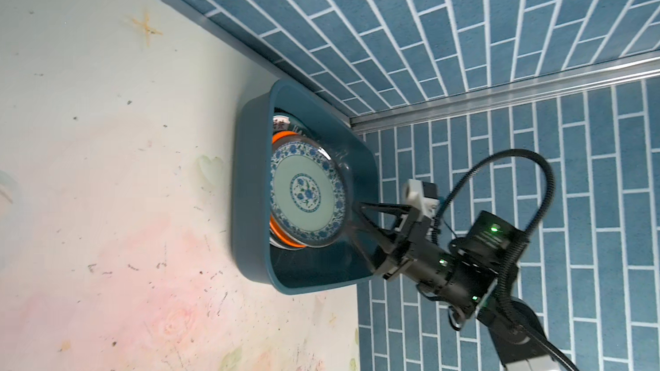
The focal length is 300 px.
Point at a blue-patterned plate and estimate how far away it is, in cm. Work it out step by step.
Location: (307, 183)
Opposite edges: (308, 139), (308, 245)
Size in pixels = 245 - 139 = 106 px
True size ~ 15.3 cm
Depth = focal length * true size / size in pixels = 300 * 15.3 / 106 = 43.3 cm
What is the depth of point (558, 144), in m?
0.571
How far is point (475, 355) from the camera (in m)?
0.636
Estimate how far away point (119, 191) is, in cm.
25.7
